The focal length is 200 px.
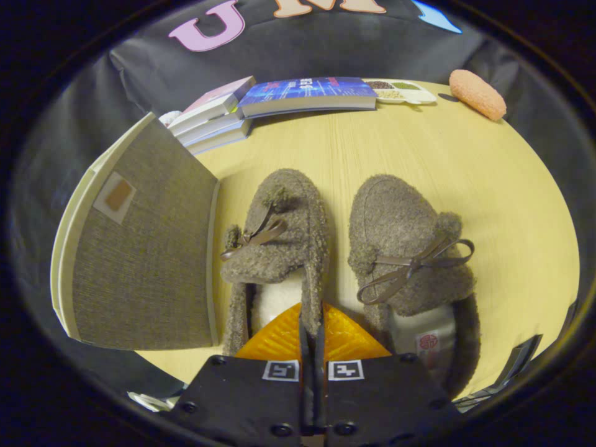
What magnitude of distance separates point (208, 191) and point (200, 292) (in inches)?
6.33

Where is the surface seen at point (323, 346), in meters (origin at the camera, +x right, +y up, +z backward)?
(0.012, -0.070, -0.083)

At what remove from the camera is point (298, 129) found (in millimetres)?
332

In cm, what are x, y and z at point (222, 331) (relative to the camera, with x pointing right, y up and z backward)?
(-8.9, -14.0, -19.0)

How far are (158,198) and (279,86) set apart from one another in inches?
15.15

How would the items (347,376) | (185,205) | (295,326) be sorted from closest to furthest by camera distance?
(347,376) < (295,326) < (185,205)

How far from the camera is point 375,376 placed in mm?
49

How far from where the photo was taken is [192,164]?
0.773ft

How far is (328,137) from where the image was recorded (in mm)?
301

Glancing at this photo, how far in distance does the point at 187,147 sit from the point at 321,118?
0.942ft

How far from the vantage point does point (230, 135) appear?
351 mm

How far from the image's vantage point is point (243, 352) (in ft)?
0.251

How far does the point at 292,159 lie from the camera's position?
295 millimetres

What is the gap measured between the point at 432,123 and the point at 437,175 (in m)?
0.159

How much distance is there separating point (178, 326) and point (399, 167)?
1.085 feet

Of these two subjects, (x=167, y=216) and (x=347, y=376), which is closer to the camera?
(x=347, y=376)

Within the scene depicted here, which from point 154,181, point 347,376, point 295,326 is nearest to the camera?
point 347,376

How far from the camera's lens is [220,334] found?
0.623 feet

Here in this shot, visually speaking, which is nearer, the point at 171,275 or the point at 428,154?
the point at 171,275

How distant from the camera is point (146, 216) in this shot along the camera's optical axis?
0.147m

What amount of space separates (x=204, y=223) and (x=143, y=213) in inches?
4.32

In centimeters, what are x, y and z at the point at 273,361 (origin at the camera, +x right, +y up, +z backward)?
(-1.2, -6.5, -6.6)

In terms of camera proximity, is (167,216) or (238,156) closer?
(167,216)
